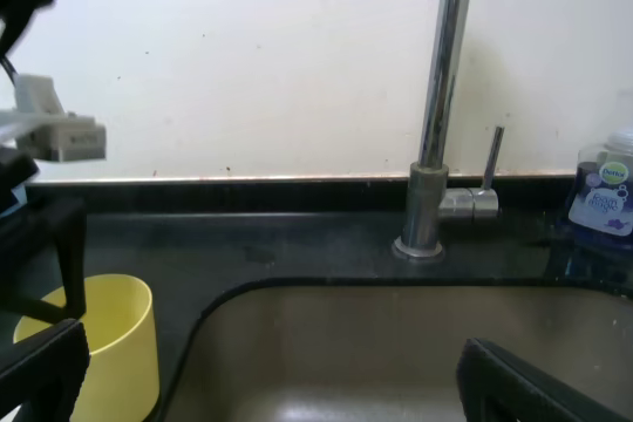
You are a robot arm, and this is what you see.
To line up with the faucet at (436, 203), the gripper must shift right.
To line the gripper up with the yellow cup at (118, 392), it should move 9 cm to the left and 12 cm down.
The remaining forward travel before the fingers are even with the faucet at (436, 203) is 29 cm.
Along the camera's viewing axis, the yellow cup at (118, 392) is 23 cm out.
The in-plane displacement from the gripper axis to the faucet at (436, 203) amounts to 16 cm to the right and 10 cm down.
